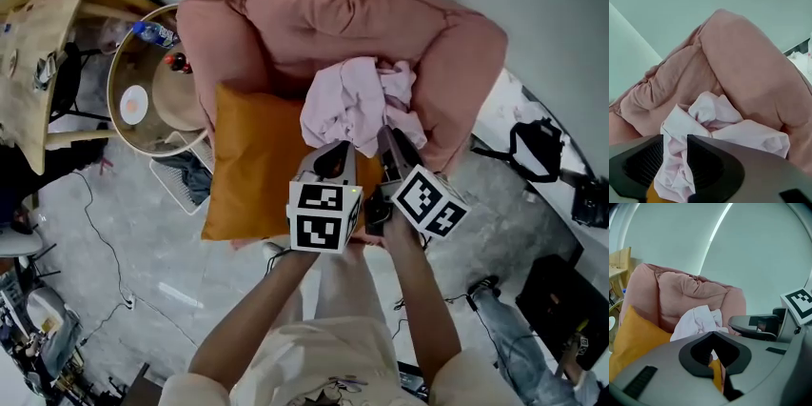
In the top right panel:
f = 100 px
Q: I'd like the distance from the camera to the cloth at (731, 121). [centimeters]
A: 22.7 centimeters
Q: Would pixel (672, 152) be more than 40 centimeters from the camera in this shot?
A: no
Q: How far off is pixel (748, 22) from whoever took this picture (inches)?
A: 7.0 inches
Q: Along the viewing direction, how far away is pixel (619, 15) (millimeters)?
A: 225 millimeters
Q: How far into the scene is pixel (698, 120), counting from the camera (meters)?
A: 0.212 meters
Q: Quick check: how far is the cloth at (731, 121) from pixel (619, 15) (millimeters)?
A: 657 millimeters
